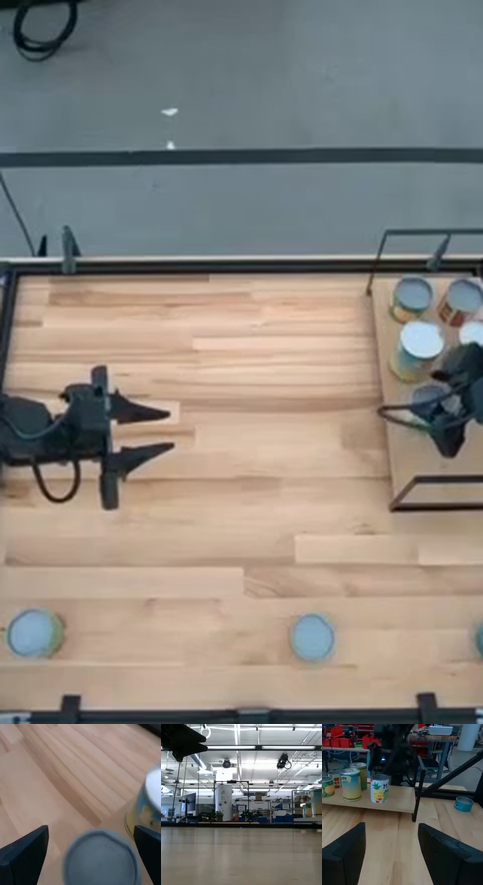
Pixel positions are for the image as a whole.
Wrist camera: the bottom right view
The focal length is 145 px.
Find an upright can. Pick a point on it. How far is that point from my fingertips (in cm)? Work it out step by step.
Where the fingertips would meet: pixel (395, 831), depth ≈ 11.0 cm
Upright can: pixel (379, 789), depth ≈ 47.1 cm
Ahead = object depth − fingertip depth = 47.1 − 11.0 = 36.1 cm
Right of the fingertips ≈ -1.7 cm
Down from the fingertips ≈ -7.5 cm
Distance = √(ahead² + right² + down²) = √(36.1² + (-1.7)² + (-7.5)²) = 36.9 cm
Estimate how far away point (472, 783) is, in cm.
289.1
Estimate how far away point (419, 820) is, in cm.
50.1
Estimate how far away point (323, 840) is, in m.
0.41
